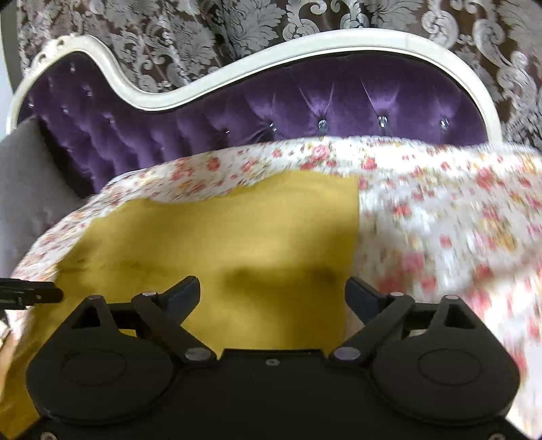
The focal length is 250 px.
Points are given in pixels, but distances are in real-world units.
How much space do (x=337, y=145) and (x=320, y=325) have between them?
0.249m

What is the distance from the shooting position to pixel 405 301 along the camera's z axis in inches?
3.22

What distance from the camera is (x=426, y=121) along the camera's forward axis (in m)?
0.292

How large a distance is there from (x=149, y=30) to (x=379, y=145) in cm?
53.3

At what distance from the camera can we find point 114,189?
1.595 feet

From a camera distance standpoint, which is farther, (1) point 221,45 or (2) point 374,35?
(1) point 221,45

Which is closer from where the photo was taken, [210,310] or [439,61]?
[210,310]

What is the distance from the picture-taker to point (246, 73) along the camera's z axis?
0.383 metres

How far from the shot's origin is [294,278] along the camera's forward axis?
7.24 inches

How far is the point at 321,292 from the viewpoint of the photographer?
171 mm

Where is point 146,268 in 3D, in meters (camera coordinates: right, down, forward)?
(-0.134, 0.049, 0.238)

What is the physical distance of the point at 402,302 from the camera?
82 millimetres

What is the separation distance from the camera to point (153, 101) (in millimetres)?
484

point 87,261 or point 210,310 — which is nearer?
point 210,310

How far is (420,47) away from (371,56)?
0.265ft

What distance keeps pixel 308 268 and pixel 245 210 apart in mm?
107

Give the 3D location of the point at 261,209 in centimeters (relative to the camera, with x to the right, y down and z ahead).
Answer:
(-1.3, -1.3, 25.8)

